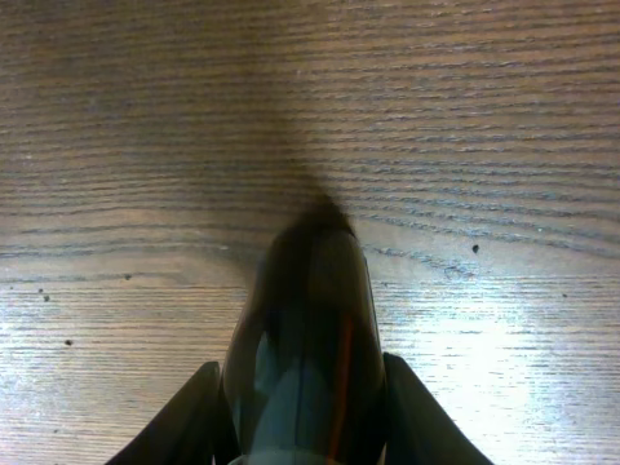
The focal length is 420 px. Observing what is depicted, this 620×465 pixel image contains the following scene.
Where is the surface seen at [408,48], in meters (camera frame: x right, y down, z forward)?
(0.027, -0.051, 0.117)

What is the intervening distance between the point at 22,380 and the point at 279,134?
0.15m

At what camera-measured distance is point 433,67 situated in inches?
4.67

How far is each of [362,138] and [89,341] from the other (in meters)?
0.13

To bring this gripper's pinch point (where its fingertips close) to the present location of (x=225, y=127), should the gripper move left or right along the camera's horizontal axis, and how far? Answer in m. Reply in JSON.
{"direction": "left", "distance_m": 0.019}

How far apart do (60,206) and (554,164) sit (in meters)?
0.16

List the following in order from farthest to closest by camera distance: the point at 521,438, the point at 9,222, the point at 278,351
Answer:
the point at 521,438 > the point at 9,222 > the point at 278,351

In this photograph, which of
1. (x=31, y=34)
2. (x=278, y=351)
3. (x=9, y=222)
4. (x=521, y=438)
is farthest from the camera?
(x=521, y=438)

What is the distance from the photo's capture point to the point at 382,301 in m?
0.14

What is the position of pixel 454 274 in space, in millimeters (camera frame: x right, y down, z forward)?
(47, 14, 140)

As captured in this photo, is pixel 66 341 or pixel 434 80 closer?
pixel 434 80

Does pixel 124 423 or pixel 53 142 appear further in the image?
pixel 124 423

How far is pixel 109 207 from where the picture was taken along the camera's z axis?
136 mm

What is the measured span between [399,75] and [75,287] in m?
0.13

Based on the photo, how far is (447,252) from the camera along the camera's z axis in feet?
0.45

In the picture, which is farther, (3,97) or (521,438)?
(521,438)

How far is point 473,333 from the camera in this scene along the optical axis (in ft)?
0.49

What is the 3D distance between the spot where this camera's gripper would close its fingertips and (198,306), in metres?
0.06

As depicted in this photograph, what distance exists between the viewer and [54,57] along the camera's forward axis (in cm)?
12.0

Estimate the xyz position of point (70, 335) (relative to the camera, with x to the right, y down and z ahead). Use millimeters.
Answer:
(-92, 40, 155)

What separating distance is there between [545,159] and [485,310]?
0.05m

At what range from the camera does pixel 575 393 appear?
0.16 meters

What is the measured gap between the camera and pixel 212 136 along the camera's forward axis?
0.415 feet

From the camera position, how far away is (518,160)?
12.7 centimetres

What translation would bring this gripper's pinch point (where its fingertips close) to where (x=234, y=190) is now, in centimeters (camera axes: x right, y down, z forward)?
(-1.8, -4.8, 3.8)

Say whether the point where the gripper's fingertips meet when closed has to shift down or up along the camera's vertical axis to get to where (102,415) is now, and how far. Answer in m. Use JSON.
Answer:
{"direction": "down", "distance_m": 0.042}

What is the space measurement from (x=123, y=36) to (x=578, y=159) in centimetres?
13.7
